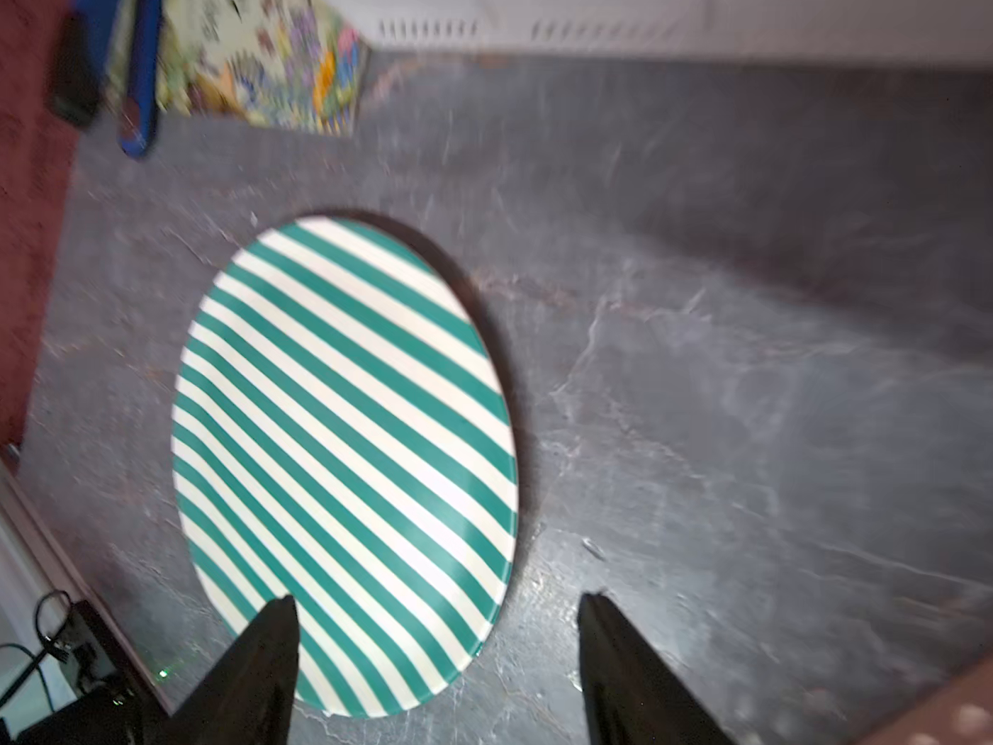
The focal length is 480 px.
Operator: Tell me how to nudge the arm so it's aiming right at the pink basket @ column 974, row 713. Measure in inches. Number only. Positive means right and down.
Robot: (+6.1, +2.3)
Operator: Give the along-axis distance from the fingertip plane to the pink basket @ column 974, row 713. Measure in inches. Number only.
Robot: 0.7
